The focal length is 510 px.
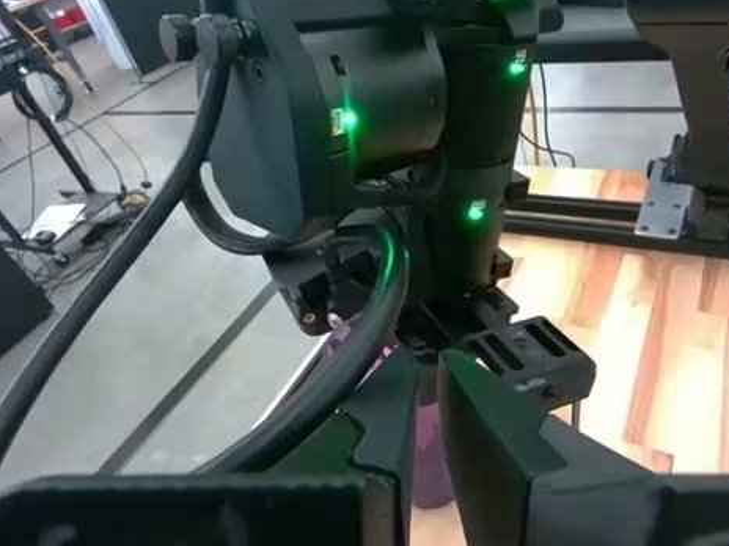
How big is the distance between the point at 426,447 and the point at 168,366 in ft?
6.549

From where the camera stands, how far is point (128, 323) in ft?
7.985

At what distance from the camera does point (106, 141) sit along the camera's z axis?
4252 millimetres

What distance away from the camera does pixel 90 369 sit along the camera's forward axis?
7.324 feet

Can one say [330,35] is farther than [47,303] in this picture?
No

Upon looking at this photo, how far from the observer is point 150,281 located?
106.06 inches

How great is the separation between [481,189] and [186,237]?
9.744 ft

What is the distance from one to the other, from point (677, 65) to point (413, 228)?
33.3 centimetres

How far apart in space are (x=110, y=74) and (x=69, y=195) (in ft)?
8.736

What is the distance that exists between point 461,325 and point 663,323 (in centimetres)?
43.9

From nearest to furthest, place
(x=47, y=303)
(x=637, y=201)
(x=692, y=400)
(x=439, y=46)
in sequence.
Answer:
(x=439, y=46)
(x=692, y=400)
(x=637, y=201)
(x=47, y=303)

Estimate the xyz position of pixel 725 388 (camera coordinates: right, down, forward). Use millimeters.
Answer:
(346, 111, 472)

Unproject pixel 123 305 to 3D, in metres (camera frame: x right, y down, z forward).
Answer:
(-1.208, 0.162, 2.576)

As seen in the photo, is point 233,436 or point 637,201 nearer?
point 637,201

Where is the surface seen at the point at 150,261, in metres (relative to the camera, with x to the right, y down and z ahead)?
(-1.190, -0.065, 2.856)

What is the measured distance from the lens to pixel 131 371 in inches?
85.14

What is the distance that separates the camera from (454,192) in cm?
21.4

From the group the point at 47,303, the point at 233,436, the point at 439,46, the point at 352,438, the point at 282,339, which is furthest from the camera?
the point at 47,303

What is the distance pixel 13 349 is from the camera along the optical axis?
2.456 meters

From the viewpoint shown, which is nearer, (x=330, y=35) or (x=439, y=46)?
(x=330, y=35)

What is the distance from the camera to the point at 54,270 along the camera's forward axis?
2.937 metres

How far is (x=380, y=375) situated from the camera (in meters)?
0.089

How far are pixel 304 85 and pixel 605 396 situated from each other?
1.550ft
